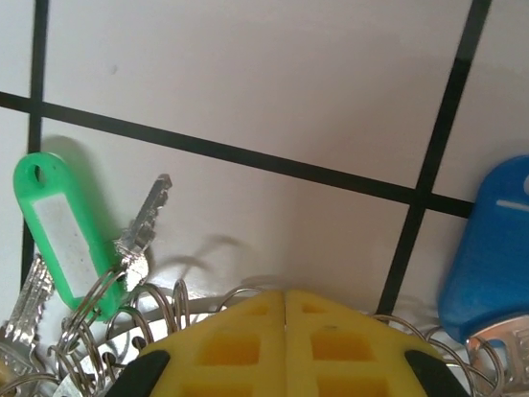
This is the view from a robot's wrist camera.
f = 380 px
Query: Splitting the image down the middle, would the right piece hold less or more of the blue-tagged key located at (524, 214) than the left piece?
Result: more
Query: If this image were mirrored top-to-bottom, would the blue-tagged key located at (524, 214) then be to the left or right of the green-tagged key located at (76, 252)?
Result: right
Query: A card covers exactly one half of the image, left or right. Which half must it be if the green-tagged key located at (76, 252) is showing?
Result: right
